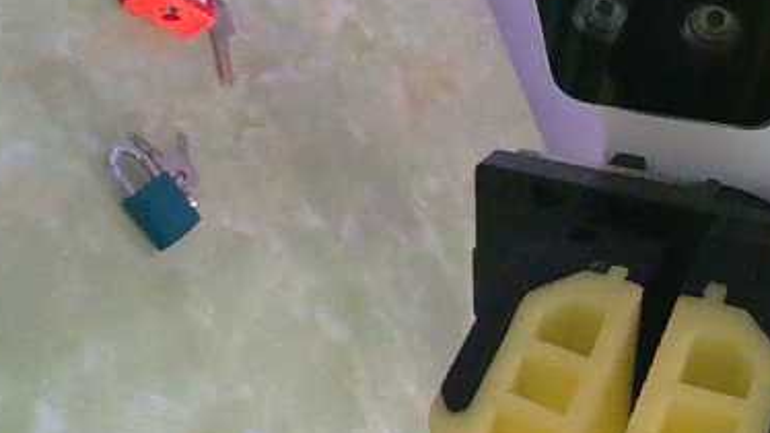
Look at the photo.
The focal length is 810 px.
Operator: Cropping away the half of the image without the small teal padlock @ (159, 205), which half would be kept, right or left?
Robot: left
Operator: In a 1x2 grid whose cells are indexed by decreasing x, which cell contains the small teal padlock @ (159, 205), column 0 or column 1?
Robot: column 1
